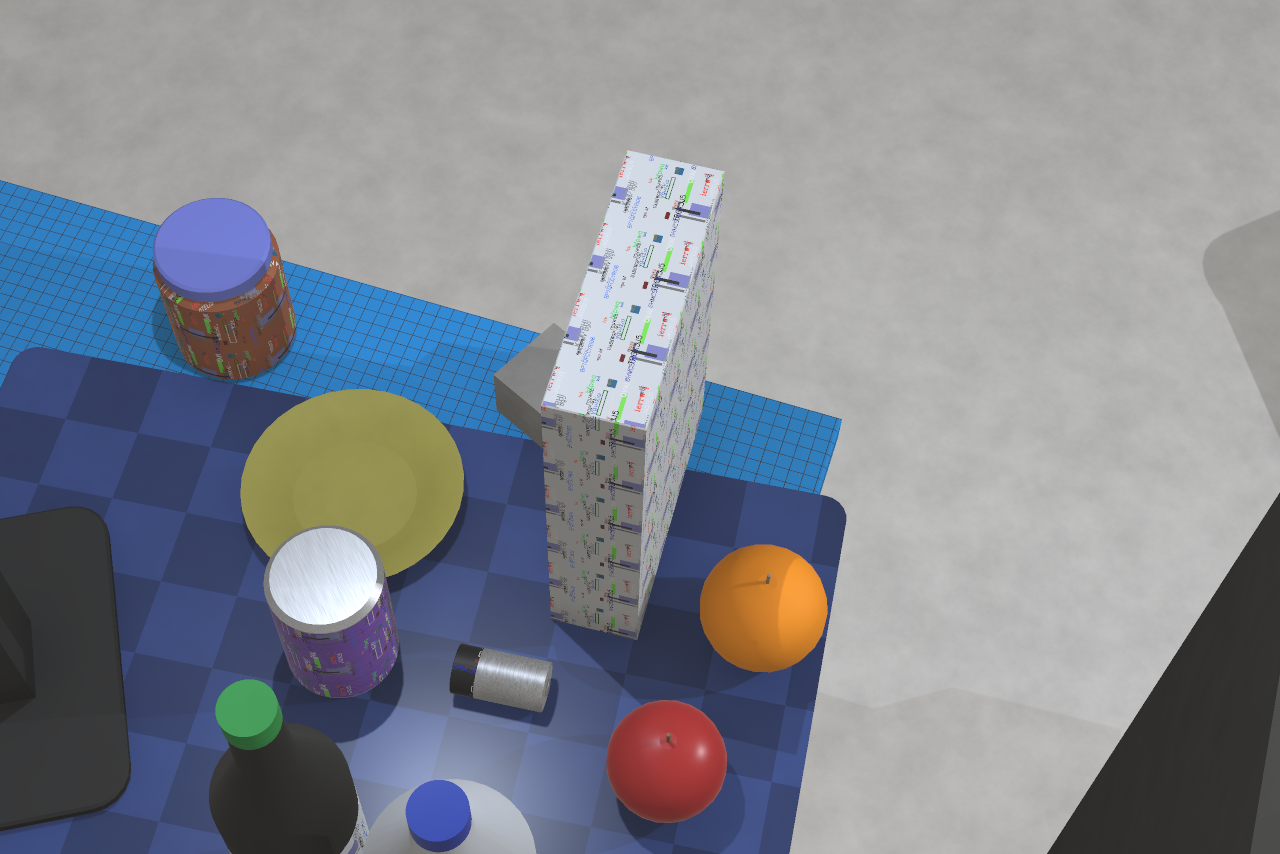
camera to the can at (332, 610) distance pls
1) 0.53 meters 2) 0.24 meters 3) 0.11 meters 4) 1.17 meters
4
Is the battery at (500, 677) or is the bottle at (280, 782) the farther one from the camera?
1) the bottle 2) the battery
2
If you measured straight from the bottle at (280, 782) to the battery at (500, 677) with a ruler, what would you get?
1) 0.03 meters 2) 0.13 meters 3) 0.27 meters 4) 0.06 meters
3
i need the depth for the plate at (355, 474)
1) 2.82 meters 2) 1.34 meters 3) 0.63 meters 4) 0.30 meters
2
